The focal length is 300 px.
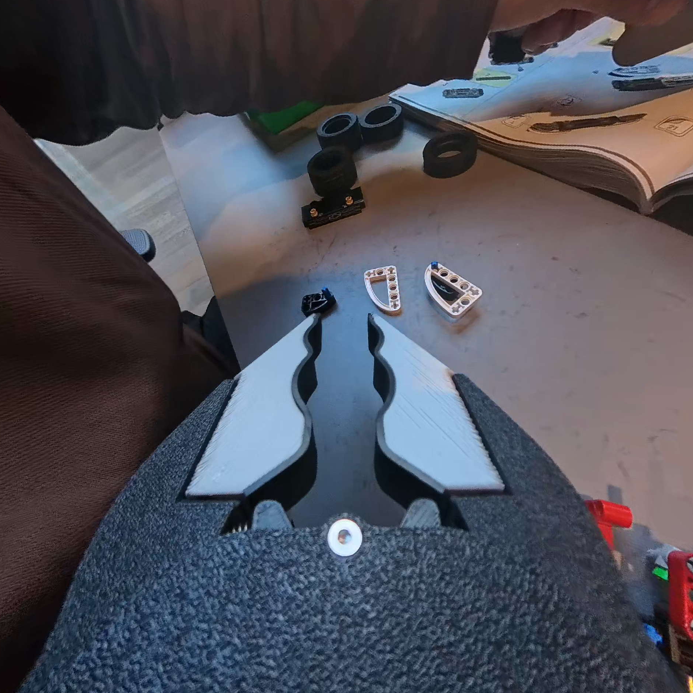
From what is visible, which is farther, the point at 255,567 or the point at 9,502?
the point at 9,502

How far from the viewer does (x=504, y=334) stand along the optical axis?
17.0cm

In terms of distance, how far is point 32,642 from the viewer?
0.377 feet

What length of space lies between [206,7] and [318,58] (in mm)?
75

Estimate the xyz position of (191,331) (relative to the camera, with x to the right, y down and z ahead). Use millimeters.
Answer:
(-146, -14, 280)

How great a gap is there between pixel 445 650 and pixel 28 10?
13.47 inches

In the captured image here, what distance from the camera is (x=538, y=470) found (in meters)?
0.067

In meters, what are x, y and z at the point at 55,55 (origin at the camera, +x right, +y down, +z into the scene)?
(-0.190, -0.190, 0.195)

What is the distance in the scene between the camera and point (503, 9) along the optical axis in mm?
189

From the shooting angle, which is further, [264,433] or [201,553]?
[264,433]

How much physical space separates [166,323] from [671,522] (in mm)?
292

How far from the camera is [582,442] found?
5.33 inches

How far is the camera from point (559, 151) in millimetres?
198

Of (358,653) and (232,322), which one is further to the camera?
(232,322)

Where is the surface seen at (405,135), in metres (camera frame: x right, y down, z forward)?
(0.059, -0.207, 0.292)

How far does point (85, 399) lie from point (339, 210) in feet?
0.715

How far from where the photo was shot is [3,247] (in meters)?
0.135

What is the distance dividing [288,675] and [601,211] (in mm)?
262

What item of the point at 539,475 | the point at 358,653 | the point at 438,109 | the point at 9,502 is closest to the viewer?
the point at 358,653

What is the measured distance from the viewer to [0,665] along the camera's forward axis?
0.107 metres

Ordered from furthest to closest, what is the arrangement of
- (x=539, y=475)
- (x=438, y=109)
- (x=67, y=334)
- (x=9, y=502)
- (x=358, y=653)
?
(x=438, y=109) → (x=67, y=334) → (x=9, y=502) → (x=539, y=475) → (x=358, y=653)

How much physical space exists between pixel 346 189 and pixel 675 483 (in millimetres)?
288

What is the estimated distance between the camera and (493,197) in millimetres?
222
